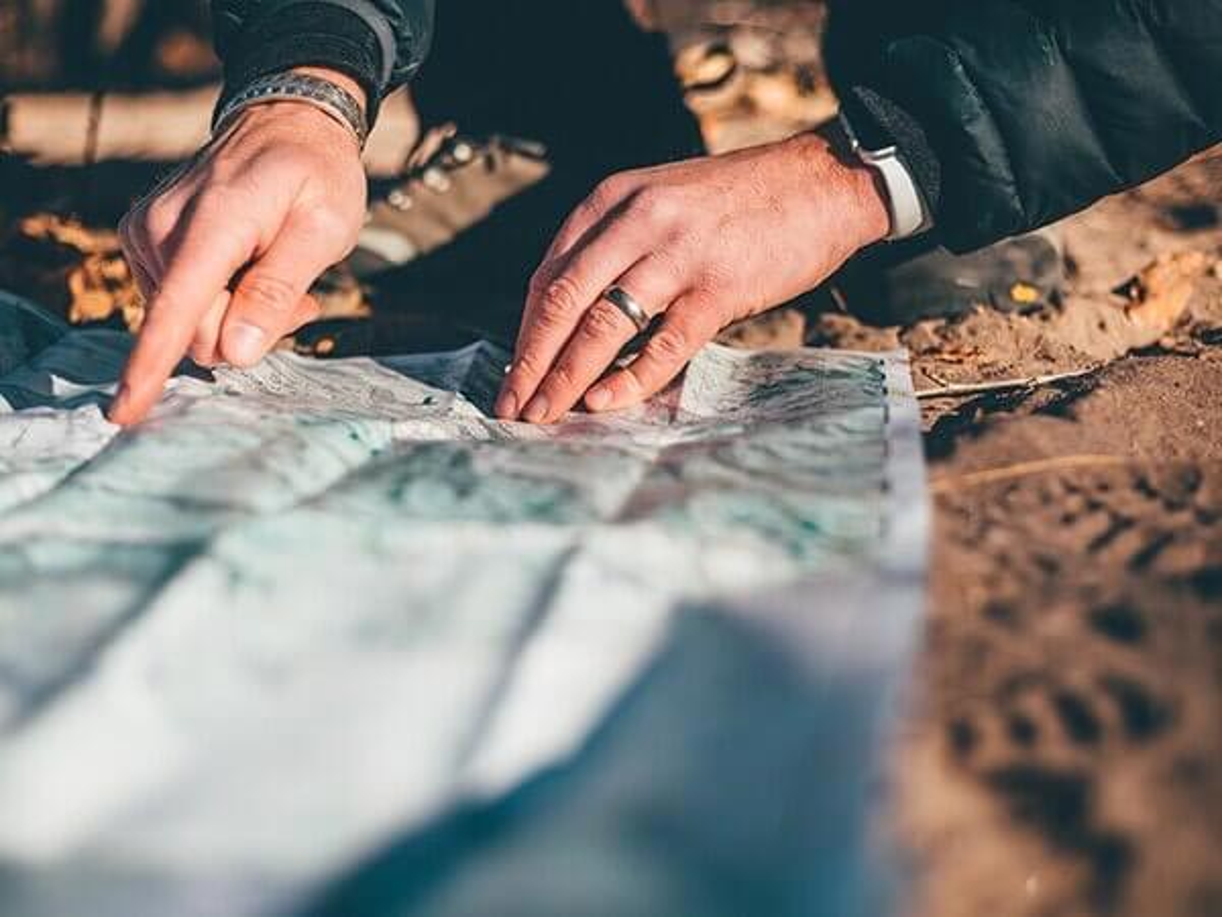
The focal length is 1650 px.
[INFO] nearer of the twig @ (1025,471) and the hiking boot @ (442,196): The twig.
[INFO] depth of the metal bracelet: 764 millimeters.
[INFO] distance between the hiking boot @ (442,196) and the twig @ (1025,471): 497 millimeters.
